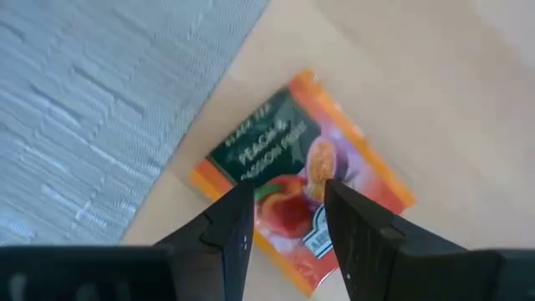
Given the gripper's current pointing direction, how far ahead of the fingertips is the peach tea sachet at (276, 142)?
1.2 centimetres

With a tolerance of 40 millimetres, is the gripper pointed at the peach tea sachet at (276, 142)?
yes

